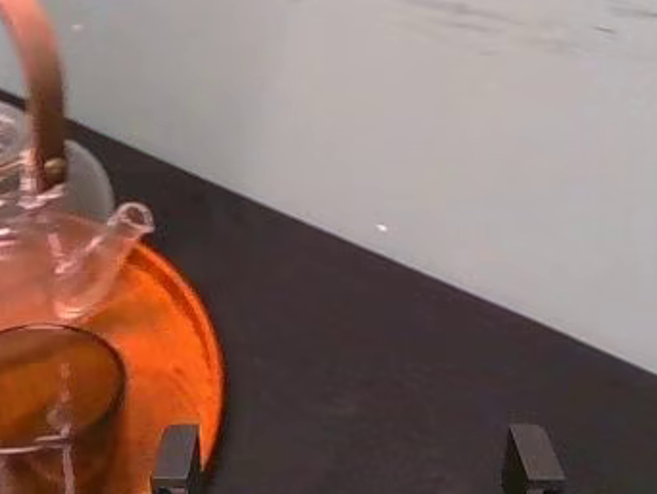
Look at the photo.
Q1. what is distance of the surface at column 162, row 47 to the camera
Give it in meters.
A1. About 0.539 meters from the camera.

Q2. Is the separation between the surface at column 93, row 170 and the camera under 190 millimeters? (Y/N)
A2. N.

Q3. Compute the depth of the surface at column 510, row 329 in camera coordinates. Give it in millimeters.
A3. Looks like 433 millimeters.

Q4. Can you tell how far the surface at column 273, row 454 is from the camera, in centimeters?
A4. Depth: 33.2 centimeters.

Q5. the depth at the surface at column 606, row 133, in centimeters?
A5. It's 38.3 centimeters away.

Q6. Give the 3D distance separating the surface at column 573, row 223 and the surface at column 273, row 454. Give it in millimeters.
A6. 204 millimeters

